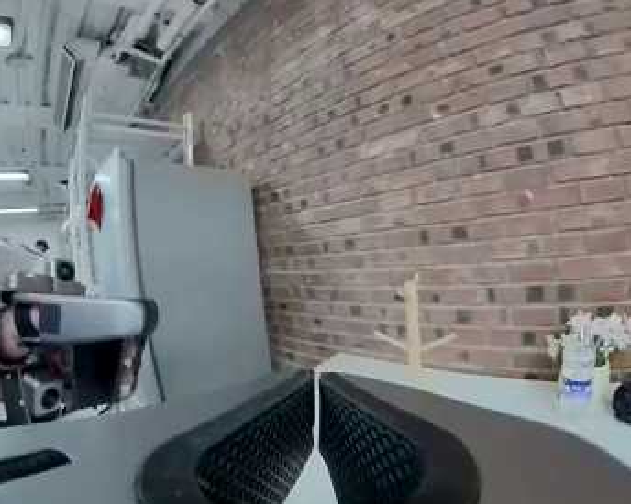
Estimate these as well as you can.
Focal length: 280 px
Looking at the spot at x=389, y=376 and the spot at x=248, y=220, what sits nearer the lens is the spot at x=389, y=376.
A string stretched from the spot at x=468, y=121 to the spot at x=243, y=156 would measure 101.9 centimetres.
From the viewpoint of this photo, the spot at x=468, y=121 is 65.5 centimetres away.
